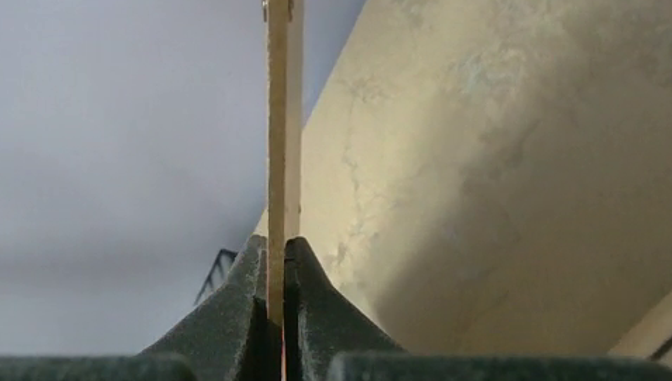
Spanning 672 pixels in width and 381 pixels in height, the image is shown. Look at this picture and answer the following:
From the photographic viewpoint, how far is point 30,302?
73.7 cm

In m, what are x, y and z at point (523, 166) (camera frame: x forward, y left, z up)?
(0.398, -0.118, 0.015)

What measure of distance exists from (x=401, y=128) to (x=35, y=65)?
0.379 meters

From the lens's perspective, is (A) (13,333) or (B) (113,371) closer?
(B) (113,371)

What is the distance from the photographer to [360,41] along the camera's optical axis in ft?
2.072

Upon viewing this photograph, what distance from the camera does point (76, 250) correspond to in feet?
2.368

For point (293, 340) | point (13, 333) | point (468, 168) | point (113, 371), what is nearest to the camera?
point (113, 371)

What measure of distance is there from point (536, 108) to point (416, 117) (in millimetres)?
127

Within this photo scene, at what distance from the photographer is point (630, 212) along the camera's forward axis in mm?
327

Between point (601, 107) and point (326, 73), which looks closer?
point (601, 107)

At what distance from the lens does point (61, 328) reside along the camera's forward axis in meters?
0.769

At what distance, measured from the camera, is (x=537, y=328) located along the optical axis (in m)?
0.358

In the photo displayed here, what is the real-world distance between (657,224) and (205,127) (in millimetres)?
500

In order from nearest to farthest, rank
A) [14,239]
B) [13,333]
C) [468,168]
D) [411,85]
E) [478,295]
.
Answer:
[478,295]
[468,168]
[411,85]
[14,239]
[13,333]

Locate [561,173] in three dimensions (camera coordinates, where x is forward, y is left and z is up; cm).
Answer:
(37.0, -13.1, 1.0)

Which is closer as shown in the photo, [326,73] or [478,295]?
[478,295]

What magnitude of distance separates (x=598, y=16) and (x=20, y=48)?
1.711 feet

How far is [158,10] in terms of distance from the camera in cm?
61.5

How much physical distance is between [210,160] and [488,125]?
383 mm

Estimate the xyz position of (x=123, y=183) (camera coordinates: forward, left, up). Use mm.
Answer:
(697, 250, 8)

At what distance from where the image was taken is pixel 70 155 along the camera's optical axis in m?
0.660

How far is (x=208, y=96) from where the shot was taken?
26.69 inches

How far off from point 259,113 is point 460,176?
32.7 centimetres
